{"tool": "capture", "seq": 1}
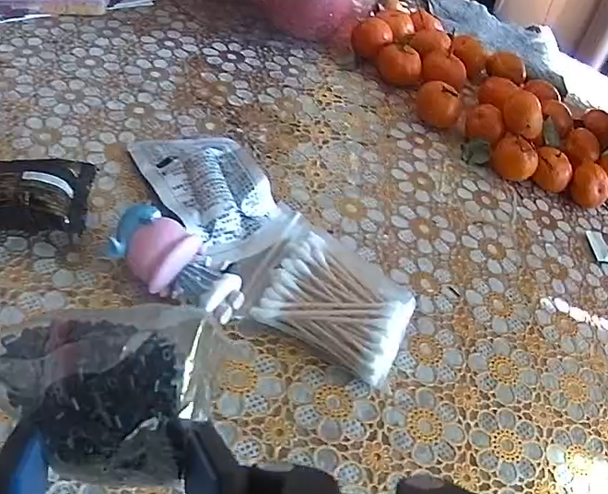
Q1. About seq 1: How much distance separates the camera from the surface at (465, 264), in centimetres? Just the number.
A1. 42.3

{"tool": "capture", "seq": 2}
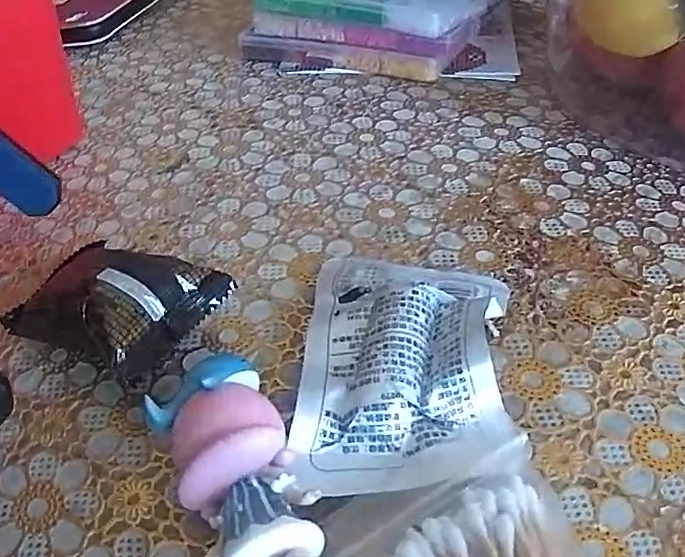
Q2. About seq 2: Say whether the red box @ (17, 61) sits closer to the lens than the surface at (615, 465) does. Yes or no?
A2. No.

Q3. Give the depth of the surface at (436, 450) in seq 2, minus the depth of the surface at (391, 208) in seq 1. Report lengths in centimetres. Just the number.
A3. -22.9

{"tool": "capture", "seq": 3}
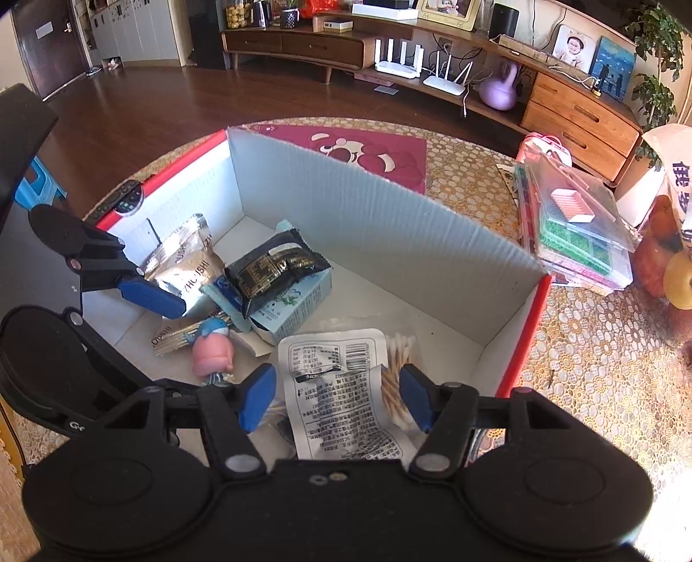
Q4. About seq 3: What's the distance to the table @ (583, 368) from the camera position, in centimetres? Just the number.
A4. 24.1

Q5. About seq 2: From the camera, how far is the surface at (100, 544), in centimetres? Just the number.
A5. 20.7

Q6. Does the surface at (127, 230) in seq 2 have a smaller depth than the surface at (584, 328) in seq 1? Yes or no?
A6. Yes.

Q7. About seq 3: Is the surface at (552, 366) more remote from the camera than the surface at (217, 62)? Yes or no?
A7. No.

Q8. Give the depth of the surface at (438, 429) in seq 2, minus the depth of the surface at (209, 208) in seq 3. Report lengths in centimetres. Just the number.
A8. -6.3

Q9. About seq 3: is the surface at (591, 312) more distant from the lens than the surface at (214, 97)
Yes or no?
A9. No.

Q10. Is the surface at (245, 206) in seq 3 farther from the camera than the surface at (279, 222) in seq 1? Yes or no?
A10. No.

